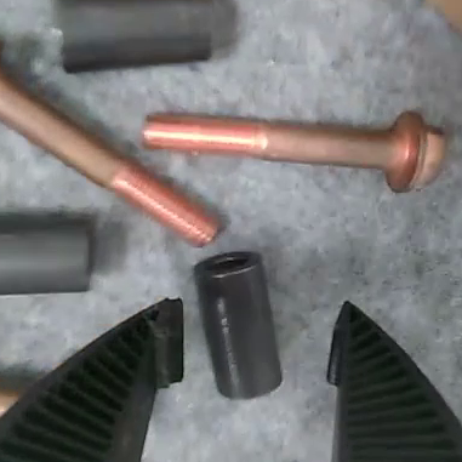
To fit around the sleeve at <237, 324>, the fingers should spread 0.02 m.
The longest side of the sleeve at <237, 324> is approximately 0.04 m.
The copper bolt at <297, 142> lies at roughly 0.14 m from the camera.
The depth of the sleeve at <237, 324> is 0.13 m.
